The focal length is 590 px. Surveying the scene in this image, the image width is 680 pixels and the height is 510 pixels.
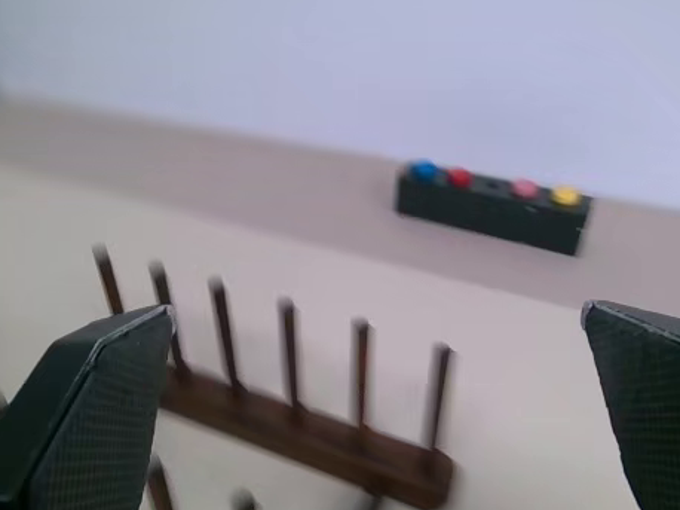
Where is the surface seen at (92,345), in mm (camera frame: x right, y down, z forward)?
(-32, 12, 74)

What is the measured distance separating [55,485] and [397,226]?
1.586 ft

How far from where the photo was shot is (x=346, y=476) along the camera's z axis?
290 mm

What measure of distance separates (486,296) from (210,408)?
0.718ft

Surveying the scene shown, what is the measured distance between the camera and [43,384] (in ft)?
0.221

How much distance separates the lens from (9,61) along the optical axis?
851 mm

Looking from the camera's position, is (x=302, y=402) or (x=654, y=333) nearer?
(x=654, y=333)

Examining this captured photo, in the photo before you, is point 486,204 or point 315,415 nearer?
point 315,415

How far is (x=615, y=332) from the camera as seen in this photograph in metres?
0.093

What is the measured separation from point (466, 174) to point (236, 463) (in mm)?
331

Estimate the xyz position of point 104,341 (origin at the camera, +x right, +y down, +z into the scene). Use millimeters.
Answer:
(-31, 11, 76)

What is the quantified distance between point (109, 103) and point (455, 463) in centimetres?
72.1

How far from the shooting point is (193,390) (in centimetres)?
32.7

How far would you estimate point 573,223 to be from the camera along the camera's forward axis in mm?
487

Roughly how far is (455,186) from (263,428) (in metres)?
0.298

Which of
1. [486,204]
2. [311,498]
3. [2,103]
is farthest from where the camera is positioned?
[2,103]

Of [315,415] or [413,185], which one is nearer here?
[315,415]

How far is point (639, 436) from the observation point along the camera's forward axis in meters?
0.085

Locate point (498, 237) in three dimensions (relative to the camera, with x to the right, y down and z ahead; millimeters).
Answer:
(138, -15, 518)

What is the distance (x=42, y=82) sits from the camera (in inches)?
33.23

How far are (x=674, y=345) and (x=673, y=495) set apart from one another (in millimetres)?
20

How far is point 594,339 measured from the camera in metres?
0.100

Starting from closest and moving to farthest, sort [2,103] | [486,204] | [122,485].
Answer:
1. [122,485]
2. [486,204]
3. [2,103]
